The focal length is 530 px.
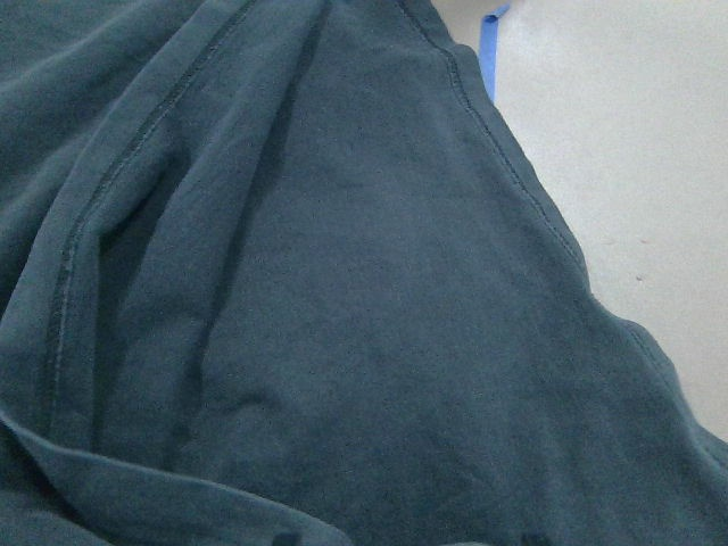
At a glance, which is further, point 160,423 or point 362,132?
point 362,132

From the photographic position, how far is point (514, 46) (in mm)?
303

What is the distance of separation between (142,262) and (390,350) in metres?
0.11

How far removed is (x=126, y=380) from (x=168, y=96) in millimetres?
142

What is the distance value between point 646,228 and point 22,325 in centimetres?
27.9

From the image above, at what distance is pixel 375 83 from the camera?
0.28 meters

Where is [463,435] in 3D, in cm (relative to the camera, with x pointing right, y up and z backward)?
(3.8, -6.4, -20.6)

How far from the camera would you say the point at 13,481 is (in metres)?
0.18

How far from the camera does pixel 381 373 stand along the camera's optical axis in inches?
8.45

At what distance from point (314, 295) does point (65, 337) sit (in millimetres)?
98

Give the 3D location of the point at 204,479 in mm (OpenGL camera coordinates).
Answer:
(-59, -76, -192)

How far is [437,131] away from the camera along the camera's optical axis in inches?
10.56

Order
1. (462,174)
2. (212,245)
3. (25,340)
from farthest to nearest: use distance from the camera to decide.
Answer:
(462,174)
(212,245)
(25,340)

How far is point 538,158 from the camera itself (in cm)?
27.2

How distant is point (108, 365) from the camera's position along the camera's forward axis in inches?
8.06

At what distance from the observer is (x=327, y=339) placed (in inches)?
8.63

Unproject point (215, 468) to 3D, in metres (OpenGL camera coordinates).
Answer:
(-0.055, -0.073, -0.195)

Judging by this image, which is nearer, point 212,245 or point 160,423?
point 160,423

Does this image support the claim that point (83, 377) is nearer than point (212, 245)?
Yes

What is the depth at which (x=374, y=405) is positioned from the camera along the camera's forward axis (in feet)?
0.69

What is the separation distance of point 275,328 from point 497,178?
0.13m

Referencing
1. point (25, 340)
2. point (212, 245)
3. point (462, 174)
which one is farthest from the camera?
point (462, 174)

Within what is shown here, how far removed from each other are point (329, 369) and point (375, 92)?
14.8 centimetres
